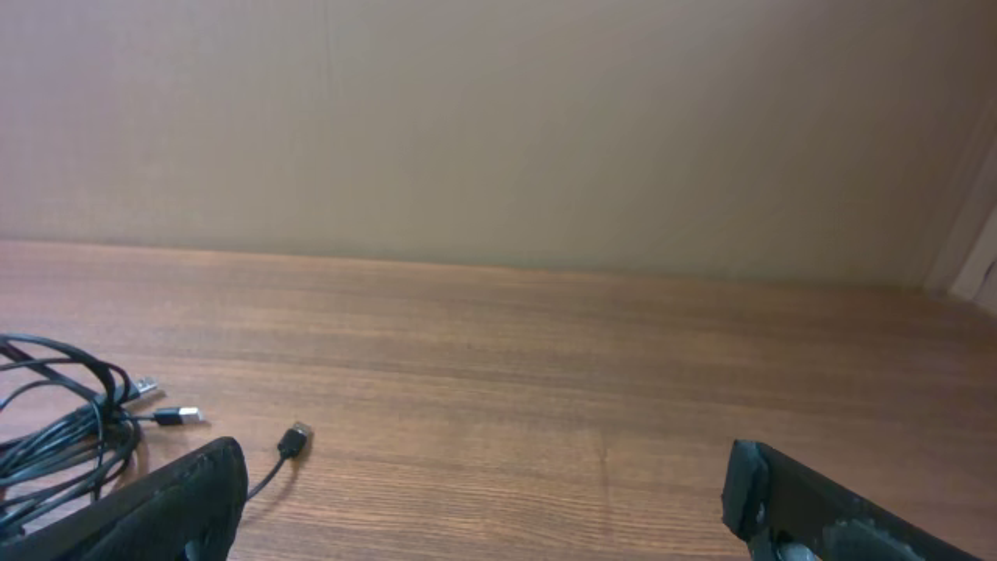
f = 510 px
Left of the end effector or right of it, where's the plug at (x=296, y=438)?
Left, I think.
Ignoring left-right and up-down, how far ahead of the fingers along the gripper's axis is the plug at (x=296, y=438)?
About 19.6 cm along the axis.
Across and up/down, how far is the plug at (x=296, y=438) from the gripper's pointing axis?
It's 13.6 cm to the left and 17.2 cm down in the gripper's frame.
